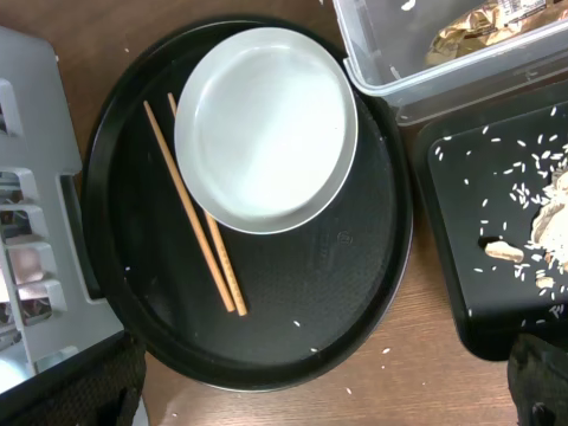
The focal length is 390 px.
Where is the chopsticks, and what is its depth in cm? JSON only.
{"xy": [198, 219], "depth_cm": 40.0}
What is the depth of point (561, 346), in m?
0.28
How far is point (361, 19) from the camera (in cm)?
32.0
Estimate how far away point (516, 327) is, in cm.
31.3
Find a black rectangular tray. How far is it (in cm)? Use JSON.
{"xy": [470, 296], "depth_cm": 32.4}
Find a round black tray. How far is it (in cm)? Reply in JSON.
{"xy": [328, 309], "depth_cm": 36.2}
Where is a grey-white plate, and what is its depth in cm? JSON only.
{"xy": [266, 128], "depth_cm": 37.0}
